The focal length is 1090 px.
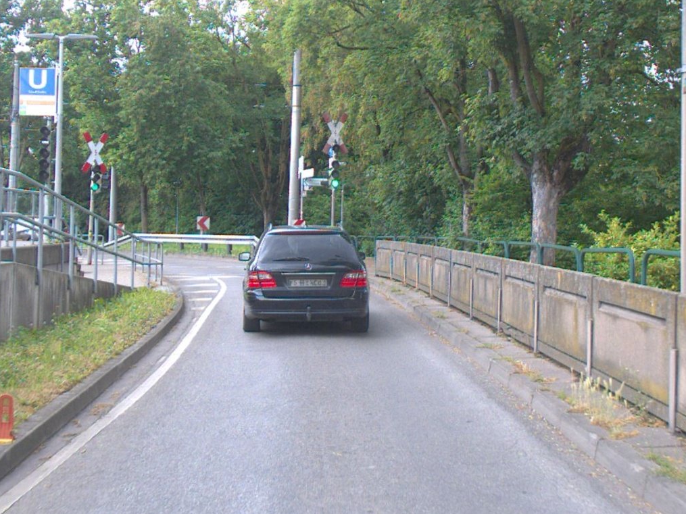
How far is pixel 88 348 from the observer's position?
1121cm

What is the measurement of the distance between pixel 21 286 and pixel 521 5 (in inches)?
478

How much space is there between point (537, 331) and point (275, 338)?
13.1 ft

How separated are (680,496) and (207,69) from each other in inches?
1845

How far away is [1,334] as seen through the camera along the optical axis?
433 inches

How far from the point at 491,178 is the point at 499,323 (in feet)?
46.2

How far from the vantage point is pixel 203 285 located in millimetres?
26268

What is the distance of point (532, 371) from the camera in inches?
401

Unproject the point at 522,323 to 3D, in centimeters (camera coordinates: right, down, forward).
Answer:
(206, 73, 1258)

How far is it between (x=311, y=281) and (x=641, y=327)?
6548 millimetres

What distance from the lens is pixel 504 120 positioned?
23.5 m

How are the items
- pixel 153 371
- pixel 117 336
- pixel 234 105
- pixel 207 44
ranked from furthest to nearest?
pixel 234 105 → pixel 207 44 → pixel 117 336 → pixel 153 371

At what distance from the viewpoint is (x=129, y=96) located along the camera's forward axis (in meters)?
46.8

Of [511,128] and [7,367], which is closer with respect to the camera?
[7,367]

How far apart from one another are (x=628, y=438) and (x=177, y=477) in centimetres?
294

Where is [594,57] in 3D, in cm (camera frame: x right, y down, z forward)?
(483, -366, 2088)

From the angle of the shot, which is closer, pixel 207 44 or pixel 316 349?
pixel 316 349

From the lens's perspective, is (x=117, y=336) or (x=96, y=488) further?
(x=117, y=336)

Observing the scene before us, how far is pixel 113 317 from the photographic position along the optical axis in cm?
1450

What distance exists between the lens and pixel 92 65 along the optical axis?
49.0 meters

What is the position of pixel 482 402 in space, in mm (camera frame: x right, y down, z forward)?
(1199, 1183, 9394)

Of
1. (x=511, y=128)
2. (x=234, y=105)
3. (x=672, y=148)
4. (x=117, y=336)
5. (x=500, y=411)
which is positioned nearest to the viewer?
(x=500, y=411)

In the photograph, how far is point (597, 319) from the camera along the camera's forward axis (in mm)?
9371
